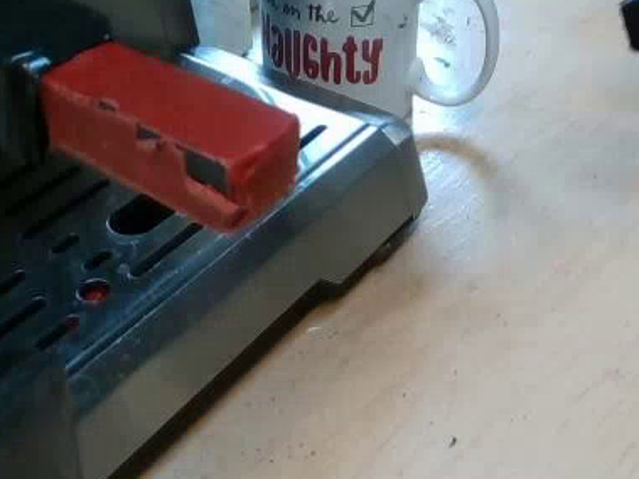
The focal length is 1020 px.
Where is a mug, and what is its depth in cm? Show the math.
Position in the image: (338, 14)
Endpoints: (262, 11), (496, 11)
Size in the image = 496 - 262 = 234 px
True size ≈ 11.5 cm
Distance = focal length × true size / size in the image = 1020 × 11.5 / 234 = 50.1 cm
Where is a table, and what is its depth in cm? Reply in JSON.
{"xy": [570, 269], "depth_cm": 44.6}
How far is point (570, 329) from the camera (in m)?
0.415
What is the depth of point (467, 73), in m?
0.580
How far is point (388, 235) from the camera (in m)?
0.436
